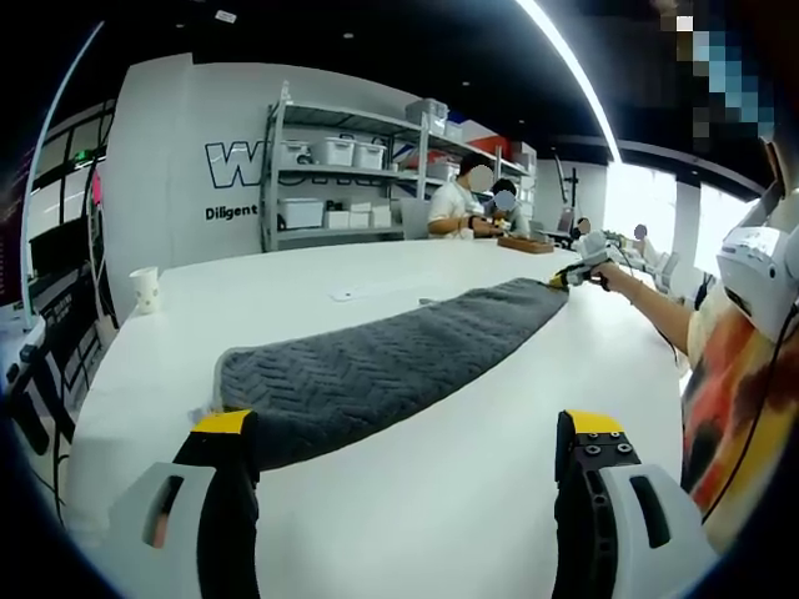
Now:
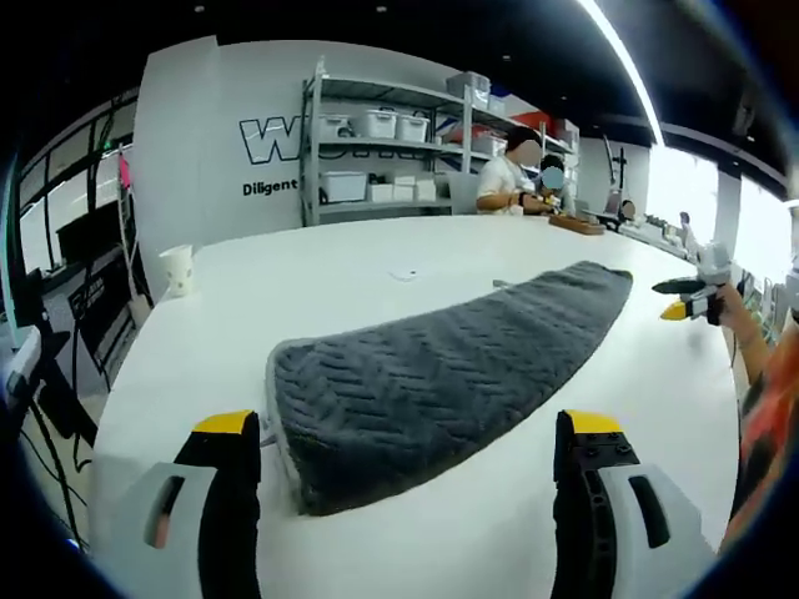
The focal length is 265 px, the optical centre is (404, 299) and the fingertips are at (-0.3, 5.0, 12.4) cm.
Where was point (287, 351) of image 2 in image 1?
[233, 356]
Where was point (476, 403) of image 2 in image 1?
[375, 394]
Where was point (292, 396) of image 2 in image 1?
[233, 387]
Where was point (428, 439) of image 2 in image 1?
[327, 418]
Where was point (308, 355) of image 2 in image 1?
[249, 358]
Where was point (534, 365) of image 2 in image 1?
[436, 366]
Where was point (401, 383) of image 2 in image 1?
[316, 379]
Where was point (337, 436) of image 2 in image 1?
[261, 412]
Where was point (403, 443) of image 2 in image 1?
[310, 420]
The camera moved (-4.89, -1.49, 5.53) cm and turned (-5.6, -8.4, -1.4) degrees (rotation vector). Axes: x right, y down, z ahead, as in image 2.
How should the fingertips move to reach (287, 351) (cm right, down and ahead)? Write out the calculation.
Same point in image 1: (233, 356)
Lens distortion: too large to triangulate
Estimated depth ≈ 23.4 cm
Right of the camera ≈ -11.2 cm
Down from the camera ≈ 5.1 cm
From the fingertips = (right, down, depth) − fingertips = (-11.2, 5.1, 23.4) − (-0.3, 5.0, 12.4) = (-10.9, 0.1, 11.0) cm
Is that point where the fingertips would close? no
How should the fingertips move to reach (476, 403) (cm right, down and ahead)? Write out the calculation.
Same point in image 1: (375, 394)
Lens distortion: too large to triangulate
Estimated depth ≈ 18.6 cm
Right of the camera ≈ 5.5 cm
Down from the camera ≈ 8.0 cm
From the fingertips = (right, down, depth) − fingertips = (5.5, 8.0, 18.6) − (-0.3, 5.0, 12.4) = (5.8, 3.0, 6.2) cm
Is that point where the fingertips would close? no
